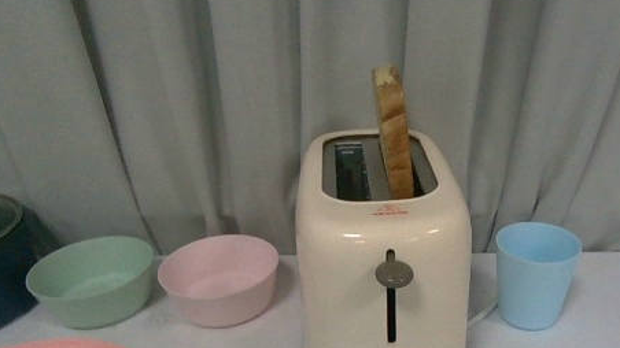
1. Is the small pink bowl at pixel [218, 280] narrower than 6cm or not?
nope
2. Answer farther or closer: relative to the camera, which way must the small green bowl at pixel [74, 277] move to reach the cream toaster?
closer
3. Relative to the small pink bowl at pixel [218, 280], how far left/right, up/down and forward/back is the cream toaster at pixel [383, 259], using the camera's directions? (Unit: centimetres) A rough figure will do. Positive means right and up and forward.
17, 3, -23
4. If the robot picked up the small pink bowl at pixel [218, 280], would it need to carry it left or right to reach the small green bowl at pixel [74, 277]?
left
